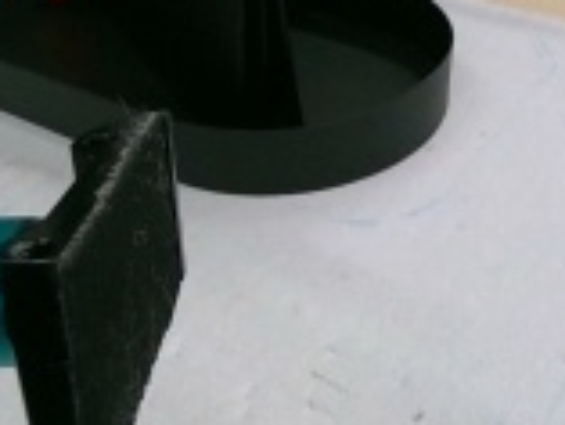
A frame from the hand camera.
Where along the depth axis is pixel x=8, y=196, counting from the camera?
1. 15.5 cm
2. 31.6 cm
2.
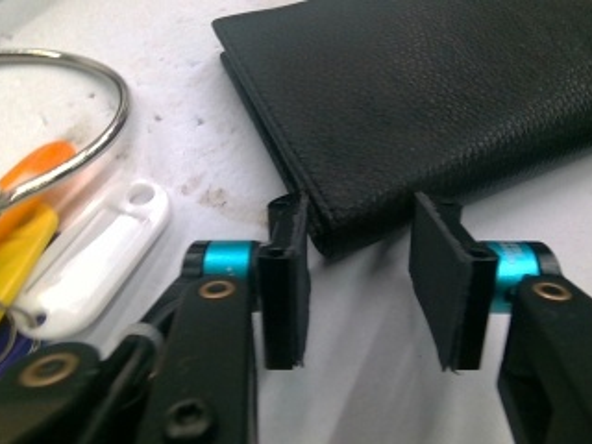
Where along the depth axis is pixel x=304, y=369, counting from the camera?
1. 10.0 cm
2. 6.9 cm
1.
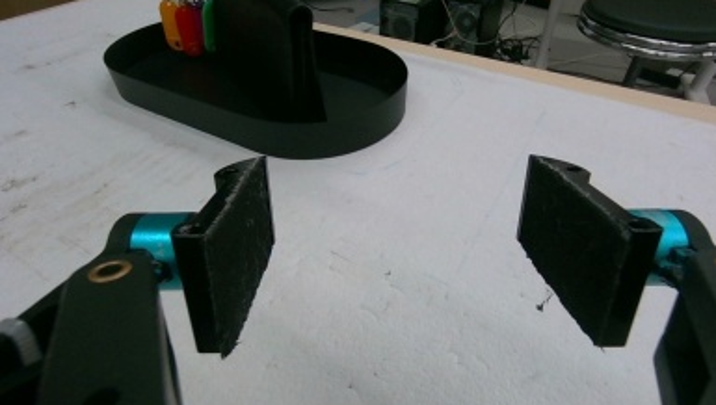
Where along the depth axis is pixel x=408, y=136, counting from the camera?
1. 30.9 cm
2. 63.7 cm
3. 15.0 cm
1.
